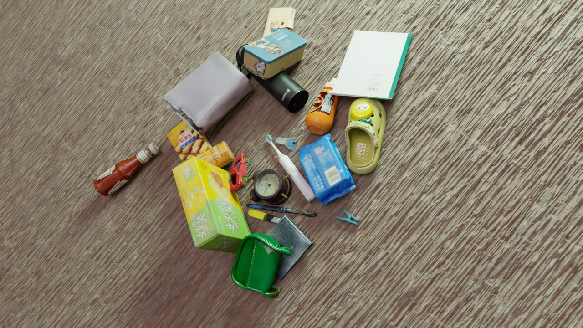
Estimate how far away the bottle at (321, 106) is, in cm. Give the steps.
Edge pixels: (336, 78), (312, 133)
Actual size: about 14.7 cm
Apparent size = sqrt((336 - 312)^2 + (133 - 78)^2) = 60 px
Focal length: about 420 px
Depth = focal length * actual size / apparent size = 420 * 14.7 / 60 = 102.9 cm
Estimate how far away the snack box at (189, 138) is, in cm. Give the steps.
Edge pixels: (180, 122), (202, 153)
Actual size: about 10.6 cm
Apparent size = sqrt((202 - 180)^2 + (153 - 122)^2) = 38 px
Depth = focal length * actual size / apparent size = 420 * 10.6 / 38 = 117.2 cm
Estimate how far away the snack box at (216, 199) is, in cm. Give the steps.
Edge pixels: (195, 156), (227, 252)
Actual size: about 24.1 cm
Apparent size = sqrt((227 - 195)^2 + (252 - 156)^2) = 101 px
Depth = focal length * actual size / apparent size = 420 * 24.1 / 101 = 100.2 cm
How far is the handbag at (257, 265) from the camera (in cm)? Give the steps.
Edge pixels: (268, 236), (251, 290)
Actual size: about 13.1 cm
Apparent size = sqrt((268 - 251)^2 + (290 - 236)^2) = 57 px
Depth = focal length * actual size / apparent size = 420 * 13.1 / 57 = 96.5 cm
